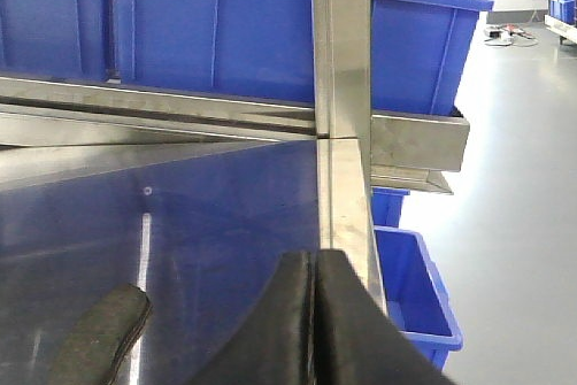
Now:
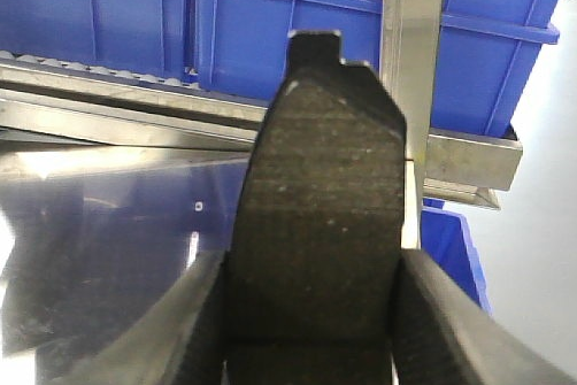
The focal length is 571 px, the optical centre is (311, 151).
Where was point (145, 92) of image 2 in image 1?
[58, 87]
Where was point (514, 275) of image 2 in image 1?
[476, 302]
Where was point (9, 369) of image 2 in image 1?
out of view
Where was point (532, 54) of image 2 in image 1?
[470, 25]
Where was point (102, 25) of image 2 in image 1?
[11, 24]
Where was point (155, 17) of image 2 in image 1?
[70, 12]
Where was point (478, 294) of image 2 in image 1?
[441, 309]
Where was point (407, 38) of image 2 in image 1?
[338, 0]
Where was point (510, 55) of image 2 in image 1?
[447, 26]
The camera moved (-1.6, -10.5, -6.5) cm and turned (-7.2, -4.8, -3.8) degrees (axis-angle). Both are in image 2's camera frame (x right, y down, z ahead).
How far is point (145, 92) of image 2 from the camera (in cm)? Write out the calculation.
Match in image 1: (58, 87)
Lens distortion: small
Corrected for the turn = (58, 87) rotated by (7.2, 4.8, 3.8) degrees = (115, 1)
Parallax in y = 1 - 92 = -91 px
Pixels from centre = 1 - 151 = -150 px
Depth = (focal length × move down - pixels from centre × move ahead) / parallax = (571 × (-10.5) - (-150) × (-6.5)) / (-91) = (-5995.5 - 975) / (-91) = -6970.5 / (-91) = 76.6 cm
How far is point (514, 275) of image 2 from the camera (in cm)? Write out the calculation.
Match in image 1: (476, 302)
Lens distortion: small
Corrected for the turn = (476, 302) rotated by (7.2, 4.8, 3.8) degrees = (516, 242)
Parallax in y = 242 - 275 = -33 px
Pixels from centre = 242 - 151 = 91 px
Depth = (focal length × move down - pixels from centre × move ahead) / parallax = (571 × (-10.5) - 91 × (-6.5)) / (-33) = (-5995.5 - (-591.5)) / (-33) = -5404 / (-33) = 163.8 cm
